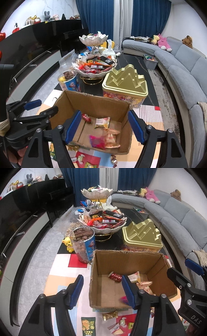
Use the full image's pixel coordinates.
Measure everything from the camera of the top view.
farthest of the blurred pink packet at pixel column 97, row 142 and the spot at column 142, row 25 = spot at column 142, row 25
the spot at column 74, row 25 distance from viewpoint (meters) = 1.636
distant one of the spot at column 88, row 26, the cardboard box at pixel column 90, row 101 = spot at column 88, row 26
camera proximity the spot at column 54, row 96 vs the spot at column 157, row 124 = spot at column 157, row 124
sensor-to-red wrapper at pixel column 86, row 118 distance (meters) = 0.302
